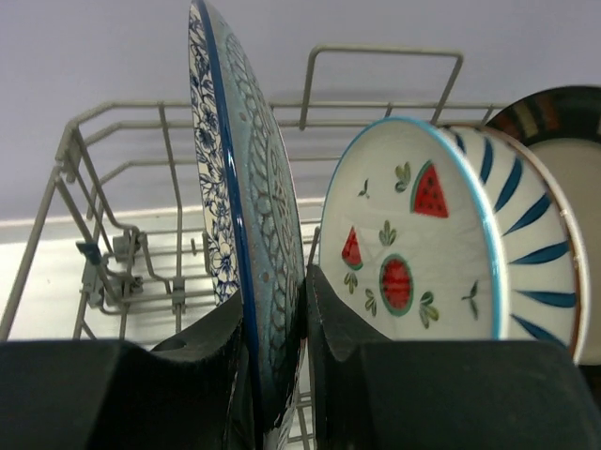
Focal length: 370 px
[INFO] the dark plate seen at 563,112 → the navy striped plate seen at 535,254 length: 5 in
[INFO] est. distance the blue floral plate seen at 249,207 to the fruit plate seen at 404,254: 6 in
[INFO] the blue floral plate seen at 249,207 depth (from camera): 4 in
[INFO] extra camera distance the dark plate seen at 563,112 compared to the point at 71,351: 8 in
